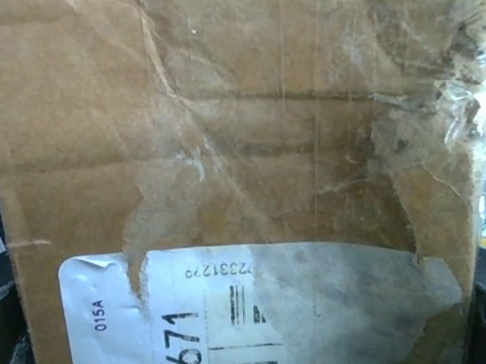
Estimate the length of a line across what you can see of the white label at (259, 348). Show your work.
Actual size ≈ 5.1 cm
Edges: (71, 348), (410, 348)
Size in pixels = 410 − 71 = 339 px
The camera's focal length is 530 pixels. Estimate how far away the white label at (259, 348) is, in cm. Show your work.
Depth = focal length × actual size ÷ size in pixels = 530 × 5.1 ÷ 339 = 8.0 cm
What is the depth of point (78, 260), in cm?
7.4
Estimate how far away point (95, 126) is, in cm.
6.8
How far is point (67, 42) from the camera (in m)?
0.064
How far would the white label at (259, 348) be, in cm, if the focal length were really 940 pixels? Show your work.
Depth = focal length × actual size ÷ size in pixels = 940 × 5.1 ÷ 339 = 14.1 cm
